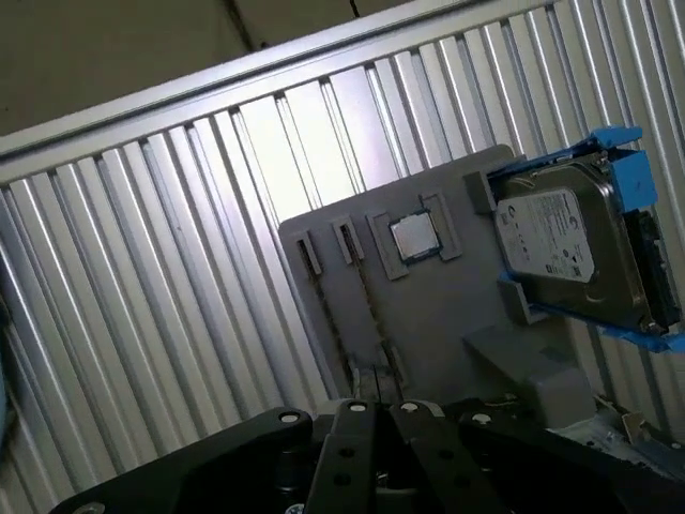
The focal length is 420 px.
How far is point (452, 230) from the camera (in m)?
0.34
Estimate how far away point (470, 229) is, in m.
0.35
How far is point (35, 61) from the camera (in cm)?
101.0
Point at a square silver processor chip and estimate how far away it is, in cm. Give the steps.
Location: (414, 236)
Edges: (408, 217), (422, 257)
Apparent size = √((422 − 408)² + (257 − 217)²) = 42 px
Physical size ≈ 3.5 cm
Depth = focal length × physical size ÷ apparent size = 420 × 3.5 ÷ 42 = 35.0 cm
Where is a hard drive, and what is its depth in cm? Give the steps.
Location: (583, 257)
Edges: (559, 161), (601, 323)
Apparent size = √((601 − 559)² + (323 − 161)²) = 167 px
Physical size ≈ 10.0 cm
Depth = focal length × physical size ÷ apparent size = 420 × 10.0 ÷ 167 = 25.1 cm
